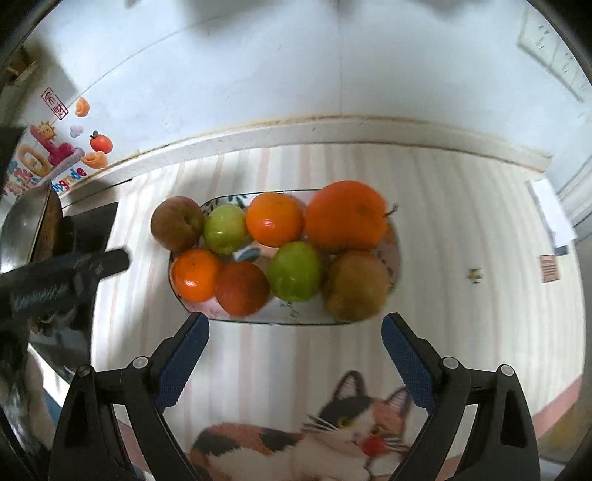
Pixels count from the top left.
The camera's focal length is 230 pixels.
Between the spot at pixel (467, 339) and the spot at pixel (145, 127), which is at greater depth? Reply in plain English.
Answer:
the spot at pixel (145, 127)
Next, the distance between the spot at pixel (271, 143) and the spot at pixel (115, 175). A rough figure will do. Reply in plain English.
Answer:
35 cm
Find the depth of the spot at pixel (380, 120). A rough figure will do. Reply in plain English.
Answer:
Depth: 28 cm.
